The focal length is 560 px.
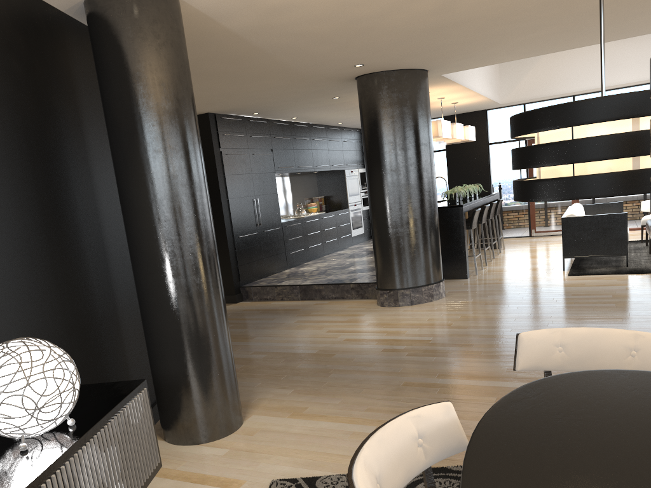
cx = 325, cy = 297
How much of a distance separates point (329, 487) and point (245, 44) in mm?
3537

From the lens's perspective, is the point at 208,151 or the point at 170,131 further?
the point at 208,151

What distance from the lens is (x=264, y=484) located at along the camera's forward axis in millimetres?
3034

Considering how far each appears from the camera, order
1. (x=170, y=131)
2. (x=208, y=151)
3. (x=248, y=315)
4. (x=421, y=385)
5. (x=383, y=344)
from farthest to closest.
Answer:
1. (x=208, y=151)
2. (x=248, y=315)
3. (x=383, y=344)
4. (x=421, y=385)
5. (x=170, y=131)

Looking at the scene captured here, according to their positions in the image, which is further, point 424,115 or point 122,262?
point 424,115

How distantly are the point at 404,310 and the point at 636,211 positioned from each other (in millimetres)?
8751

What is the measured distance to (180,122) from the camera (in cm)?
334

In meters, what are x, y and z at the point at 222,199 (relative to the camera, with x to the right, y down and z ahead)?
(-1.48, -1.42, 8.06)

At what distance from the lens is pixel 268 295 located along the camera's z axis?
324 inches

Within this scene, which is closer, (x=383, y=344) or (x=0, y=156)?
(x=0, y=156)

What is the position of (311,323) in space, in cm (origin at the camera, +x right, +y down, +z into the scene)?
(-17, 30, 656)

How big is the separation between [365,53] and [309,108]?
331 centimetres

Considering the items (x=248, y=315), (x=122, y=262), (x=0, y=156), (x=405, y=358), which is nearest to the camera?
(x=0, y=156)

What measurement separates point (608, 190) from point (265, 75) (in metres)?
4.98

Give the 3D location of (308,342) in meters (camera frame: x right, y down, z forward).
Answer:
(-0.18, 0.46, 5.76)

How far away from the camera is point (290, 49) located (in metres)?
4.90

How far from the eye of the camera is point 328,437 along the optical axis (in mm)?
3512

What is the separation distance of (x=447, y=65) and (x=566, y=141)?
5490 millimetres

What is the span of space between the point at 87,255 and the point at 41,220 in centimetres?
47

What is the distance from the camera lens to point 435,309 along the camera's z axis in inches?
257

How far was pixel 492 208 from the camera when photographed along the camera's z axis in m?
9.52

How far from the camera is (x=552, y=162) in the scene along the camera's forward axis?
5.13 ft

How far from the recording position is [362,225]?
1266cm
